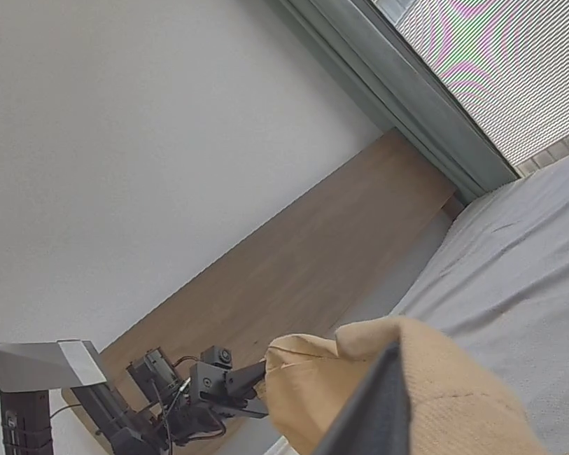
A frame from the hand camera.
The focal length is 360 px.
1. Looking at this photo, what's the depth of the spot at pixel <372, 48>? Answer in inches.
50 inches
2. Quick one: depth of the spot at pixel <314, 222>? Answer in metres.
1.27 metres
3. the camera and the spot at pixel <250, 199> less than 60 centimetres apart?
no
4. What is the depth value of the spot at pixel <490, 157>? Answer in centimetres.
123 centimetres
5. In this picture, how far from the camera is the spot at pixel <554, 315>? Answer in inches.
19 inches
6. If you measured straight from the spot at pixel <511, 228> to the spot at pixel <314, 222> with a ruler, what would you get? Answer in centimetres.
65 centimetres
